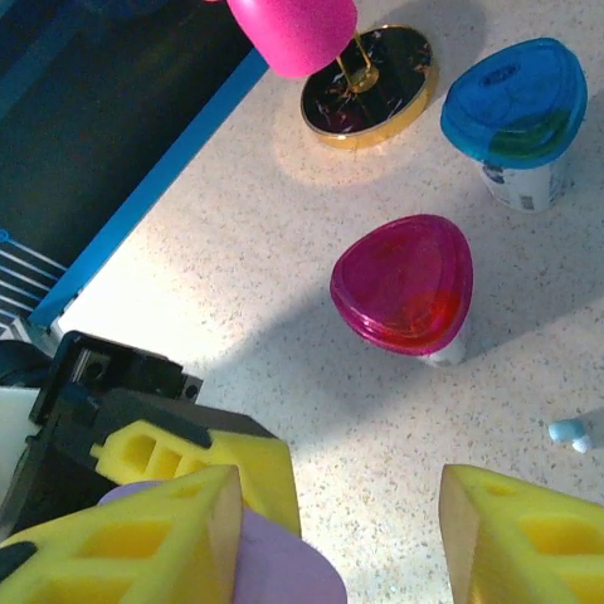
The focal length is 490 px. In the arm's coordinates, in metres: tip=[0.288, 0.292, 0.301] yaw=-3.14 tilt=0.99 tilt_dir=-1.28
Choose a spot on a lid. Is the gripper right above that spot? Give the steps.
Lid: at (287, 573)
Going straight down, the gripper lands at: (512, 537)
Offset right in the image ≈ -0.017 m
Offset up in the image ≈ -0.014 m
Image right, in the arm's axes = (cos(yaw), sin(yaw)) = (cos(-3.14), sin(-3.14)) = (-1.000, -0.002)
Image up, in the arm's axes = (-sin(yaw), cos(yaw)) = (0.002, -1.000)
Move = offset right * image right + offset up * image up = -0.017 * (-1.000, -0.002) + (-0.014) * (0.002, -1.000) = (0.017, 0.014) m
New position = tip + move = (0.288, 0.292) + (0.017, 0.014) = (0.305, 0.306) m
Length of the move = sqrt(0.017^2 + 0.014^2) = 0.022 m
Lined up (within 0.02 m)? 0.022 >= 0.02, so no
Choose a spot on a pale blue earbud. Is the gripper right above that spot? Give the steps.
Pale blue earbud: at (570, 433)
Going straight down, the gripper lands at: (512, 537)
Offset right in the image ≈ 0.049 m
Offset up in the image ≈ 0.062 m
Image right, in the arm's axes = (cos(yaw), sin(yaw)) = (cos(-3.14), sin(-3.14)) = (-1.000, -0.002)
Image up, in the arm's axes = (-sin(yaw), cos(yaw)) = (0.002, -1.000)
Move = offset right * image right + offset up * image up = 0.049 * (-1.000, -0.002) + 0.062 * (0.002, -1.000) = (-0.049, -0.062) m
New position = tip + move = (0.288, 0.292) + (-0.049, -0.062) = (0.239, 0.230) m
Length of the move = sqrt((-0.049)^2 + (-0.062)^2) = 0.079 m
Lined up (within 0.02 m)? 0.079 >= 0.02, so no
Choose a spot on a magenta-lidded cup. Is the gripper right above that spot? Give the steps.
Magenta-lidded cup: at (405, 285)
Going straight down, the gripper lands at: (512, 537)
Offset right in the image ≈ -0.031 m
Offset up in the image ≈ 0.145 m
Image right, in the arm's axes = (cos(yaw), sin(yaw)) = (cos(-3.14), sin(-3.14)) = (-1.000, -0.002)
Image up, in the arm's axes = (-sin(yaw), cos(yaw)) = (0.002, -1.000)
Move = offset right * image right + offset up * image up = -0.031 * (-1.000, -0.002) + 0.145 * (0.002, -1.000) = (0.031, -0.145) m
New position = tip + move = (0.288, 0.292) + (0.031, -0.145) = (0.319, 0.147) m
Length of the move = sqrt(0.031^2 + (-0.145)^2) = 0.148 m
Lined up (within 0.02 m)? 0.148 >= 0.02, so no
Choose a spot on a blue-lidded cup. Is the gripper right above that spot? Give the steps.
Blue-lidded cup: at (516, 108)
Going straight down, the gripper lands at: (512, 537)
Offset right in the image ≈ 0.057 m
Offset up in the image ≈ 0.262 m
Image right, in the arm's axes = (cos(yaw), sin(yaw)) = (cos(-3.14), sin(-3.14)) = (-1.000, -0.002)
Image up, in the arm's axes = (-sin(yaw), cos(yaw)) = (0.002, -1.000)
Move = offset right * image right + offset up * image up = 0.057 * (-1.000, -0.002) + 0.262 * (0.002, -1.000) = (-0.056, -0.262) m
New position = tip + move = (0.288, 0.292) + (-0.056, -0.262) = (0.232, 0.030) m
Length of the move = sqrt((-0.056)^2 + (-0.262)^2) = 0.268 m
Lined up (within 0.02 m)? 0.268 >= 0.02, so no
